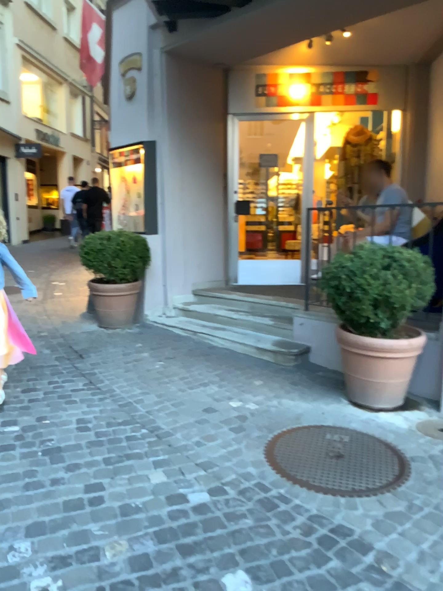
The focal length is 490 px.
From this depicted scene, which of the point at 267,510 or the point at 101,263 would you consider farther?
the point at 101,263

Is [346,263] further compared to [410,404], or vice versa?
[410,404]

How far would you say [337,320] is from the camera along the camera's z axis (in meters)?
3.20

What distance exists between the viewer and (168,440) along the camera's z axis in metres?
2.62

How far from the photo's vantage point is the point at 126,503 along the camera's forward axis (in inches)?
80.6

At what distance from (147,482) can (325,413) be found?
4.24ft

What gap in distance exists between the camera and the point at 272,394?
10.9ft

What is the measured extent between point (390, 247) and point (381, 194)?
6.03ft

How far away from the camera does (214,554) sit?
1.76m

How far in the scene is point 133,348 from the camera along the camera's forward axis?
4.31m

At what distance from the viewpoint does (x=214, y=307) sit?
4.95 meters

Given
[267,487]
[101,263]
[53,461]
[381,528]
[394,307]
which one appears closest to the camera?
[381,528]

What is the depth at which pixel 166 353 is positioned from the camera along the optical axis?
13.8ft

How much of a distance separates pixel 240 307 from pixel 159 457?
2480 mm

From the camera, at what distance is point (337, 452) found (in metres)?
2.54

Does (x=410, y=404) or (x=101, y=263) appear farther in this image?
(x=101, y=263)

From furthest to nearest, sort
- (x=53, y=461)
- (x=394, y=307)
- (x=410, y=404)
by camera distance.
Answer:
(x=410, y=404)
(x=394, y=307)
(x=53, y=461)

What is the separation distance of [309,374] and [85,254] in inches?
98.0

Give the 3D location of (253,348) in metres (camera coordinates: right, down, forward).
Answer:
(0.29, 0.52, 4.24)

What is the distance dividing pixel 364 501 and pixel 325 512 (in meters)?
0.21

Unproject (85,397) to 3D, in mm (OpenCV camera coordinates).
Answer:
(-885, 707, 3184)

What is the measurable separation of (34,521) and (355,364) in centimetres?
201

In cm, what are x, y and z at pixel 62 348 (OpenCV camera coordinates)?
(-137, 52, 422)
